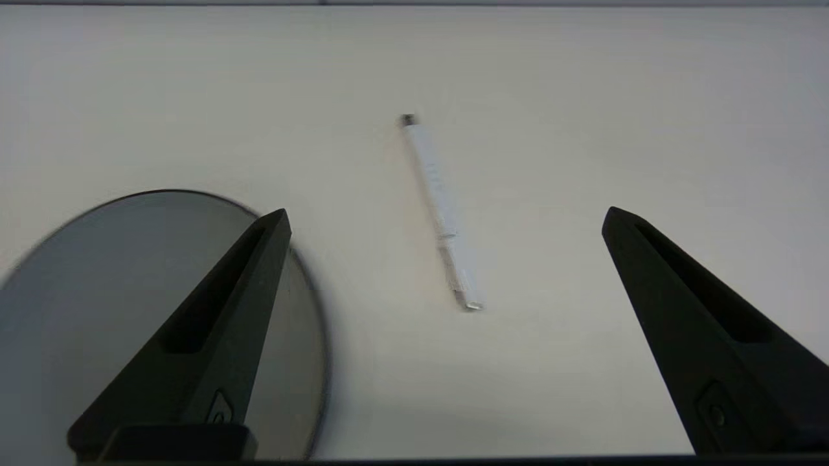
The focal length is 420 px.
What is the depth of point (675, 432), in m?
0.235
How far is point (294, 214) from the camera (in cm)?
28.6
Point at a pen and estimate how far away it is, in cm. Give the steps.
Position in the image: (450, 241)
Edge pixels: (411, 114), (471, 310)
Size in the image = √((471 - 411)² + (310 - 114)²) = 205 px
Real size ≈ 14.5 cm
Distance = focal length × real size / size in the image = 420 × 14.5 / 205 = 29.7 cm
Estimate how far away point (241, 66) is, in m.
0.322
